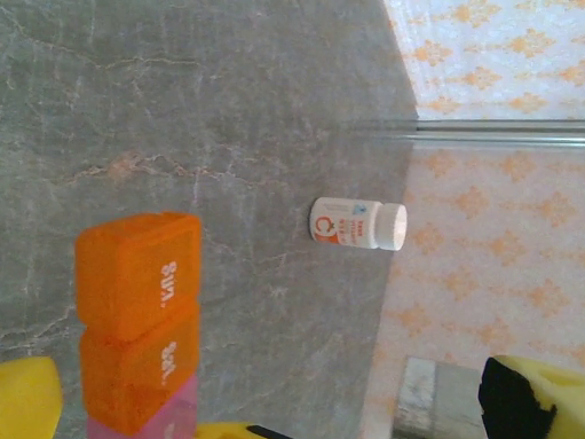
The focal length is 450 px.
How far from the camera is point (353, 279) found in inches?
22.38

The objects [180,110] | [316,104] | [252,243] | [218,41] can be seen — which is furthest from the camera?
[316,104]

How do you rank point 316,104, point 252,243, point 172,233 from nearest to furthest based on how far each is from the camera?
1. point 172,233
2. point 252,243
3. point 316,104

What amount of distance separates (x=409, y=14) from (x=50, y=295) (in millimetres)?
557

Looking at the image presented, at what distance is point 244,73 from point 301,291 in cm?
21.5

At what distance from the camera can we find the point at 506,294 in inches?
28.35

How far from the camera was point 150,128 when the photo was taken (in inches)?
9.40

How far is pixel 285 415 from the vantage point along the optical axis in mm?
433

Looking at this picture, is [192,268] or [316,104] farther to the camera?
[316,104]

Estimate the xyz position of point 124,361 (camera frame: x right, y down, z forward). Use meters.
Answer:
(-0.044, 0.037, 0.116)

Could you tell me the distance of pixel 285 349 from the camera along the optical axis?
41.7cm

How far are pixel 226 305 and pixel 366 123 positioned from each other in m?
0.32

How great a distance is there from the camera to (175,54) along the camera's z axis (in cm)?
24.9

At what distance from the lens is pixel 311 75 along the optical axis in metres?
0.41

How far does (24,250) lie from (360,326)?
495 mm

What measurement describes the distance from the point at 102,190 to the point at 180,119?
0.07 meters

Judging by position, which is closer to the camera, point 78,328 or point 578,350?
point 78,328

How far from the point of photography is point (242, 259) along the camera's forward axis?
335mm

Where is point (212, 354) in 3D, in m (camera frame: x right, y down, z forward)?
(-0.056, 0.095, 0.313)

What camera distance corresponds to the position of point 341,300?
538mm

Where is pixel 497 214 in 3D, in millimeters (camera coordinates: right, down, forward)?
(337, -8, 761)

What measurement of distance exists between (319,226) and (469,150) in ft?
1.64

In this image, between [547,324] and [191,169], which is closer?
[191,169]
